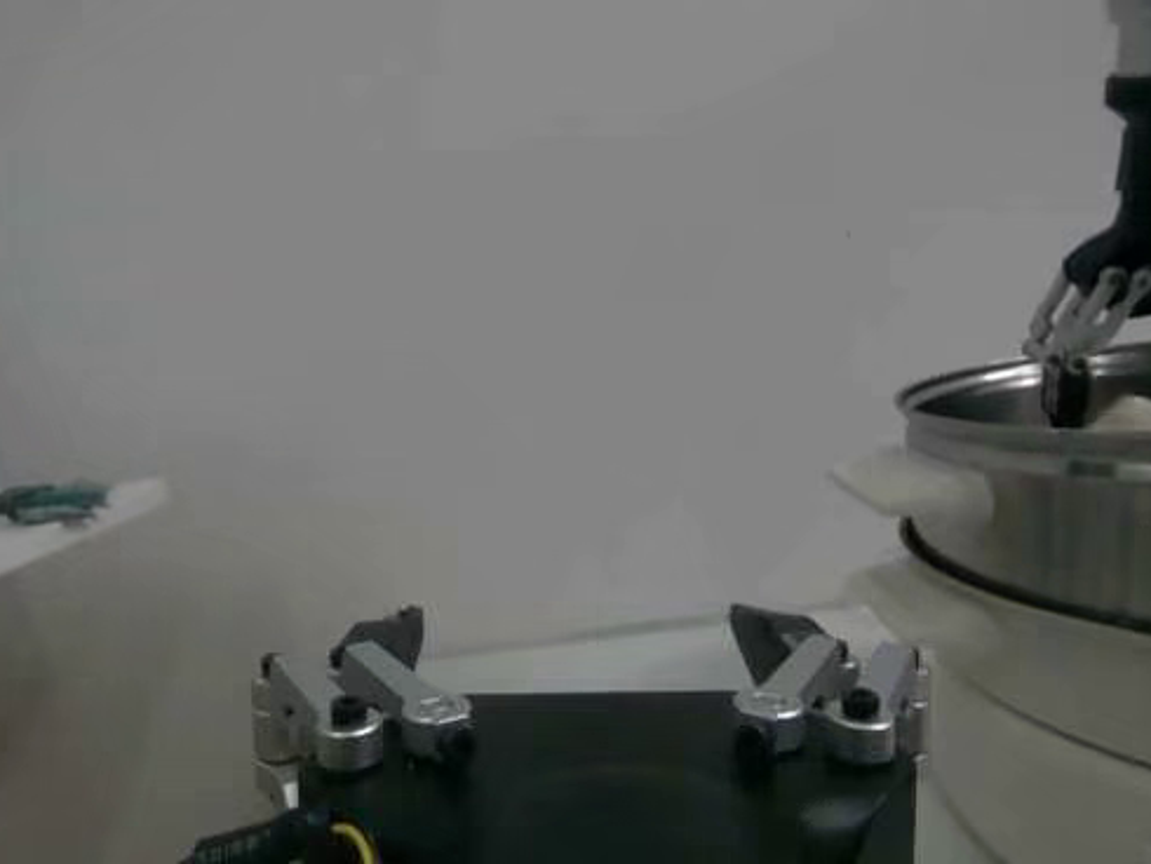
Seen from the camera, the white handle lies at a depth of 337 mm.
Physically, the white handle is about 71 mm in length.
